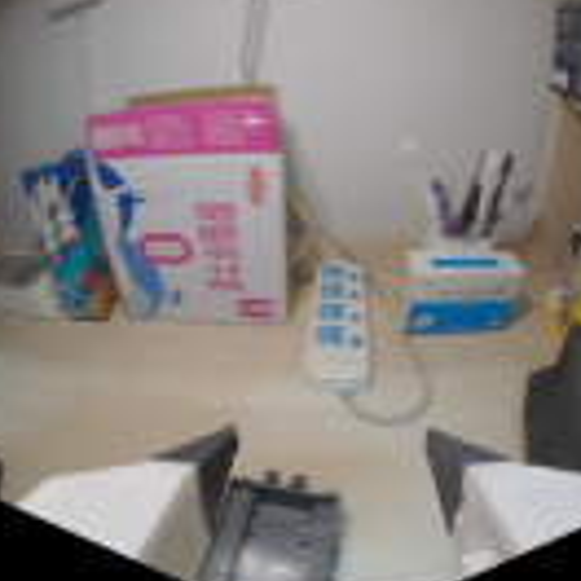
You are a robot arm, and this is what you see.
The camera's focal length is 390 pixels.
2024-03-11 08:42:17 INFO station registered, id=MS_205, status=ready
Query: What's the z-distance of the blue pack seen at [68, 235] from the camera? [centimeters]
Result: About 41.8 centimetres
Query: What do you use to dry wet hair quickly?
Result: A hair dryer
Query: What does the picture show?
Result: A gripper's view of a light wood desk with boxes, a power strip and a container of pens against a wall.
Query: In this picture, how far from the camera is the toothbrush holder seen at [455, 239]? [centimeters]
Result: About 44.3 centimetres
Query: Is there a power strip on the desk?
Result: Yes, a white power strip is on the desk.
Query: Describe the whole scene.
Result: A light wood surface stands against a pale wall, with a pink and white carton, a blue package, a white power strip and a blue and white box on it. Behind the small box is a container of pens and similar items. Two gripper jaws reach in from the bottom, near a dark object.
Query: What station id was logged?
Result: MS_205
